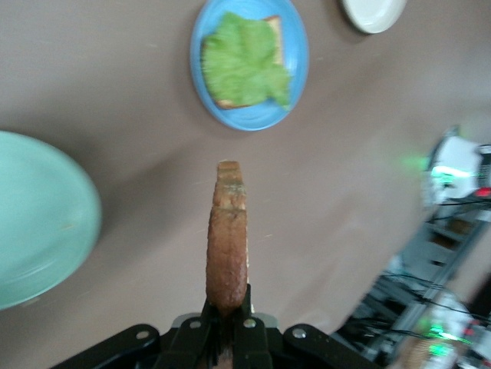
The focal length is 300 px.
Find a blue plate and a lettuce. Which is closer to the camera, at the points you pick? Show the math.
Blue plate: pixel (50, 204), depth: about 36.0 cm
Lettuce: pixel (242, 74), depth: about 42.5 cm
Comparison: 36.0 < 42.5
Closer to the camera: blue plate
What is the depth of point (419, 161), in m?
0.785
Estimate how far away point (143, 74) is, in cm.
38.2
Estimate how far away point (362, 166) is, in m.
0.665
